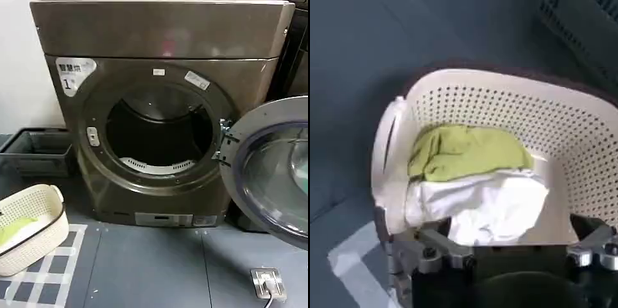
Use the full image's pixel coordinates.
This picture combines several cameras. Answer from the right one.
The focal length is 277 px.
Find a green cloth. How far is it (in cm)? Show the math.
Location: (466, 150)
Edges: (412, 152), (528, 152)
Span in pixels = 528 - 412 = 116 px
Real span ~ 20.8 cm
Distance from the camera = focal length * real span / span in pixels = 277 * 20.8 / 116 = 49.7 cm
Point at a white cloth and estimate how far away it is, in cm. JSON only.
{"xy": [485, 205], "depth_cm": 40.8}
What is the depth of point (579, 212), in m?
0.525
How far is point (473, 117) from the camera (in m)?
0.488
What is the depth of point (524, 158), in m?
0.518
